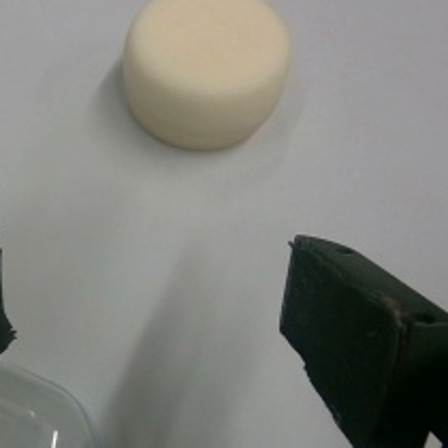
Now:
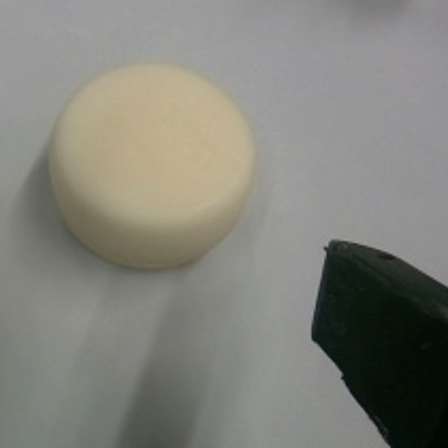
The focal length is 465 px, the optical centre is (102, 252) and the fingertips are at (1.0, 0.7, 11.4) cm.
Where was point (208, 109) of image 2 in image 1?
[253, 14]
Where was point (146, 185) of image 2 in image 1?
[200, 65]
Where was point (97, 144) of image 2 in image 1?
[163, 36]
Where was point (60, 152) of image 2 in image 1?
[133, 44]
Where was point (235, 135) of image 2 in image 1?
[275, 33]
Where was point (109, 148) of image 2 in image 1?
[172, 39]
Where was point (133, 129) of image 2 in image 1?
[192, 26]
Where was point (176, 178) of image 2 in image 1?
[224, 61]
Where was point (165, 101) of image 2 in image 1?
[219, 8]
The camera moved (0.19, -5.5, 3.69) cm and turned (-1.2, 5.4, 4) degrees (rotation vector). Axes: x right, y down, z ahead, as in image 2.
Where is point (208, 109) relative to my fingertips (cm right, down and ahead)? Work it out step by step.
Same point in image 1: (253, 14)
Lens distortion: small
Corrected for the turn = (253, 14) rotated by (1.2, -5.4, -4) degrees = (190, -1)
Parallax in y = -1 - 109 = -110 px
Pixels from centre = -1 - 252 = -253 px
Depth = (focal length * move down - pixels from centre * move ahead) / parallax = (465 * (-5.5) - (-253) * 3.69) / (-110) = (-2557.5 - (-933.57)) / (-110) = -1623.93 / (-110) = 14.8 cm
Right of the camera = (x - centre x) * depth / focal length = (208 - 102) * 14.8 / 465 = 3.4 cm
Down from the camera = (y - centre y) * depth / focal length = (109 - 252) * 14.8 / 465 = -4.6 cm
Offset = (right, down, depth) - fingertips = (3.4, -4.6, 14.8) - (1.0, 0.7, 11.4) = (2.4, -5.3, 3.4) cm
Would the fingertips close on that exact spot? no
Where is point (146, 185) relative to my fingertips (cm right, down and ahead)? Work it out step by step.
Same point in image 1: (200, 65)
Lens distortion: small
Corrected for the turn = (200, 65) rotated by (1.2, -5.4, -4) degrees = (142, 51)
Parallax in y = 51 - 185 = -134 px
Pixels from centre = 51 - 252 = -201 px
Depth = (focal length * move down - pixels from centre * move ahead) / parallax = (465 * (-5.5) - (-201) * 3.69) / (-134) = (-2557.5 - (-741.69)) / (-134) = -1815.81 / (-134) = 13.6 cm
Right of the camera = (x - centre x) * depth / focal length = (146 - 102) * 13.6 / 465 = 1.3 cm
Down from the camera = (y - centre y) * depth / focal length = (185 - 252) * 13.6 / 465 = -2.0 cm
Offset = (right, down, depth) - fingertips = (1.3, -2.0, 13.6) - (1.0, 0.7, 11.4) = (0.3, -2.7, 2.2) cm
Would the fingertips close on that exact spot? no
